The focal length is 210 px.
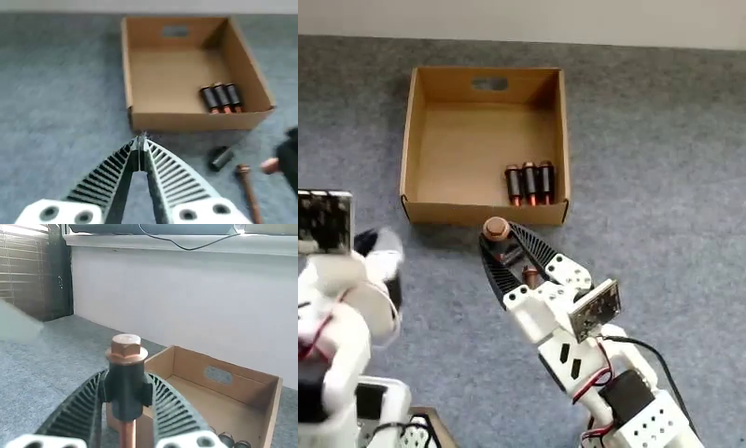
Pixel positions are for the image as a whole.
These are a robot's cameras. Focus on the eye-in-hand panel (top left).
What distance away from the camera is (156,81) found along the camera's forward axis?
1.136 ft

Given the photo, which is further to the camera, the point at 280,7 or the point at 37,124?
the point at 280,7

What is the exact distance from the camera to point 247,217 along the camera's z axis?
0.25 meters

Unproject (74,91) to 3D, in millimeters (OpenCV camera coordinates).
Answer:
(-104, -27, 311)

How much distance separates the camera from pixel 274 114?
1.004ft

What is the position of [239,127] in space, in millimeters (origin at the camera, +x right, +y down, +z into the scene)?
(128, 24, 290)

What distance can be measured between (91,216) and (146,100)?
10.30 inches

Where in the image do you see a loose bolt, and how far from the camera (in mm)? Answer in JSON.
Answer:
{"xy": [246, 189], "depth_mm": 256}

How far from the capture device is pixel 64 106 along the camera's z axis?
0.30 metres

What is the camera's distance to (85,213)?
0.07 meters

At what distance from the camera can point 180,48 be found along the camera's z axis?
15.17 inches

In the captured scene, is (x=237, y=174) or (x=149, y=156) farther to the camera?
(x=237, y=174)

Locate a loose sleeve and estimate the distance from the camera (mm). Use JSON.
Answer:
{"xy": [220, 158], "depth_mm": 264}

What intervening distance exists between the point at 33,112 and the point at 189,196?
274mm

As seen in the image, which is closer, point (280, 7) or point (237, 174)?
point (237, 174)

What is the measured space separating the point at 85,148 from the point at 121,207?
0.19 m

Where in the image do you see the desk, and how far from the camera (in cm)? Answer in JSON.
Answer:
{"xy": [61, 93], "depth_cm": 30.9}

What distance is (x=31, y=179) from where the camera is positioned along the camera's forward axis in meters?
0.25

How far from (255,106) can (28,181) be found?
1.017 ft

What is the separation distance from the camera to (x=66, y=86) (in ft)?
1.03
